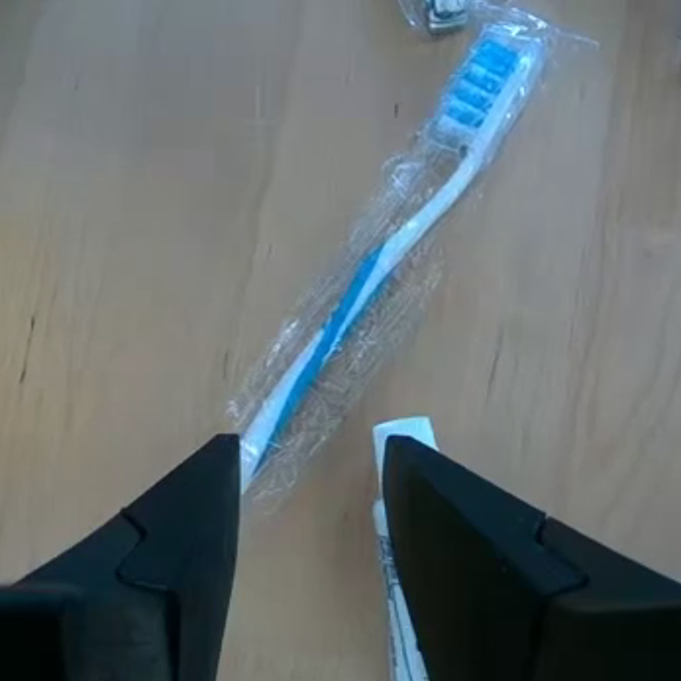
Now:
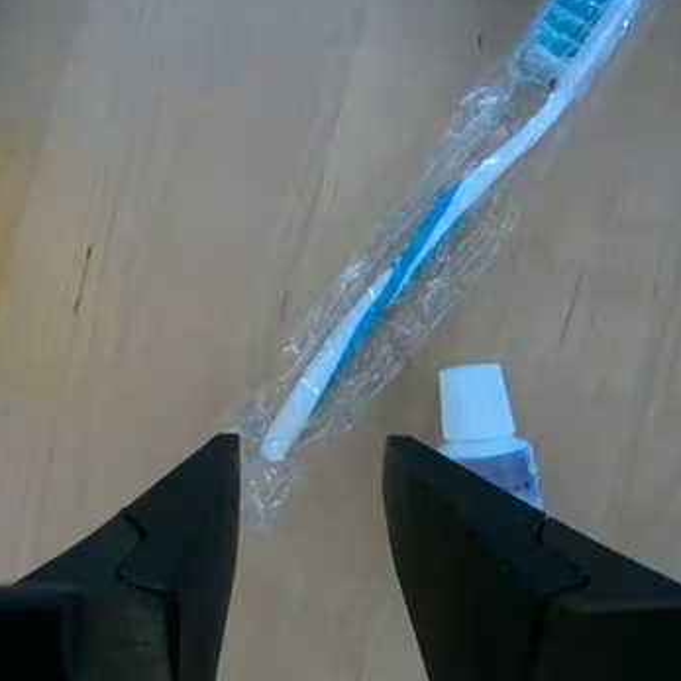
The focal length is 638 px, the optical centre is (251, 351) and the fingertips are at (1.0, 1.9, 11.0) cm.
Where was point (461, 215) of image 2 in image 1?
[384, 277]
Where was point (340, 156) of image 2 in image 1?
[270, 224]
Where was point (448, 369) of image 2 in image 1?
[382, 425]
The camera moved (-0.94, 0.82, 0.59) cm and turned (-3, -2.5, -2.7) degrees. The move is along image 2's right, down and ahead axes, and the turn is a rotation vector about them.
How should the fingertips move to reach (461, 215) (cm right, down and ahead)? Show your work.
In image 1: (384, 277)
Lens distortion: small
Without the rotation = (384, 277) rotated by (3, 2.5, 2.7) degrees = (419, 249)
Disparity in x = 419 - 461 = -42 px
Pixels from centre = 419 - 251 = 168 px
Depth = (focal length * move right - pixels from centre * move ahead) / disparity = (638 * (-0.94) - 168 * 0.59) / (-42) = (-599.72 - 99.12) / (-42) = -698.84 / (-42) = 16.6 cm
Right of the camera = (x - centre x) * depth / focal length = (461 - 251) * 16.6 / 638 = 5.5 cm
Down from the camera = (y - centre y) * depth / focal length = (215 - 351) * 16.6 / 638 = -3.5 cm
From the fingertips = (right, down, depth) - fingertips = (5.5, -3.5, 16.6) - (1.0, 1.9, 11.0) = (4.5, -5.4, 5.6) cm
Between the fingers? no
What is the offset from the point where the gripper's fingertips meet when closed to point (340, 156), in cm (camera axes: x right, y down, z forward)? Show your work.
In image 1: (270, 224)
Lens distortion: small
Without the rotation = (270, 224) rotated by (3, 2.5, 2.7) degrees = (305, 190)
Disparity in x = 305 - 340 = -35 px
Pixels from centre = 305 - 251 = 54 px
Depth = (focal length * move right - pixels from centre * move ahead) / disparity = (638 * (-0.94) - 54 * 0.59) / (-35) = (-599.72 - 31.86) / (-35) = -631.58 / (-35) = 18.0 cm
Right of the camera = (x - centre x) * depth / focal length = (340 - 251) * 18.0 / 638 = 2.5 cm
Down from the camera = (y - centre y) * depth / focal length = (156 - 351) * 18.0 / 638 = -5.5 cm
From the fingertips = (right, down, depth) - fingertips = (2.5, -5.5, 18.0) - (1.0, 1.9, 11.0) = (1.5, -7.4, 7.0) cm
Between the fingers? no
